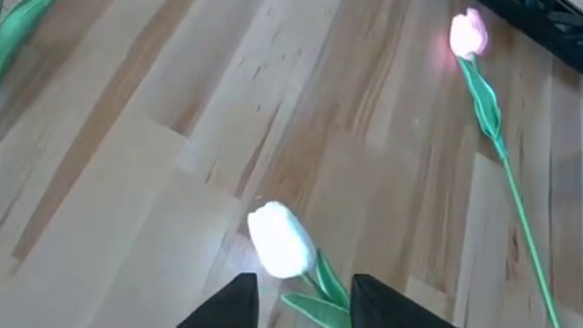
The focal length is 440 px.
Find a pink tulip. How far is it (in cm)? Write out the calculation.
Location: (470, 38)
Edges: (468, 8), (468, 58)
Apparent span = 58 - 8 = 50 px
Physical span ≈ 4.9 cm
Depth = focal length * physical span / apparent span = 440 * 4.9 / 50 = 43.1 cm
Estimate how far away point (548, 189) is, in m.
0.41
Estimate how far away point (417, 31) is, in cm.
41.5
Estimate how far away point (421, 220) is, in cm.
33.6
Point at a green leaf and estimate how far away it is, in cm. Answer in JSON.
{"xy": [328, 316], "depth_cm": 26.2}
